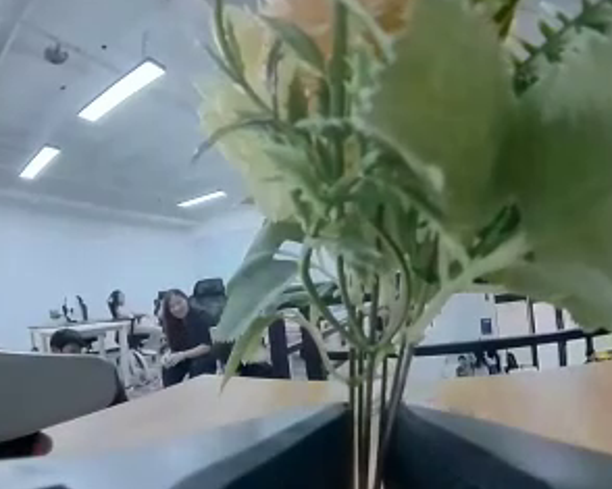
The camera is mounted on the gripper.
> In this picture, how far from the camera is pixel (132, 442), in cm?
54.1
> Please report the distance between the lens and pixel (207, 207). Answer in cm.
665.8
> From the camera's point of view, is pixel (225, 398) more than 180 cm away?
no
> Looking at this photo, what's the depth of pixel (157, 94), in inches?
152.3
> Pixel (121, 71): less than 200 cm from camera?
no
